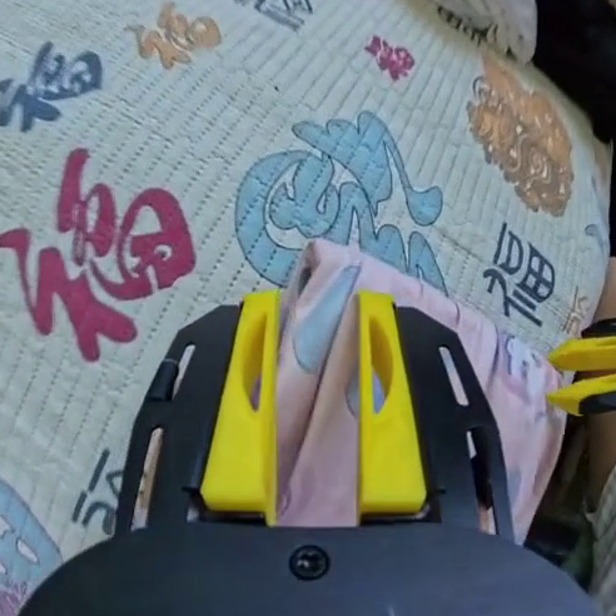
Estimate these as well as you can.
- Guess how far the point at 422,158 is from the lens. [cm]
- About 23.7 cm from the camera.
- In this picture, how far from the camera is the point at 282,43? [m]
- Estimated at 0.213 m.
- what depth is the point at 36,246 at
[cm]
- 16.0 cm, roughly.
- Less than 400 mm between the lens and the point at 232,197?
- yep
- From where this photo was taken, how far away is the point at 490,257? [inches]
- The point at 490,257 sits about 9.6 in away.
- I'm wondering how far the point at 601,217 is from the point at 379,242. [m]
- Looks like 0.307 m.
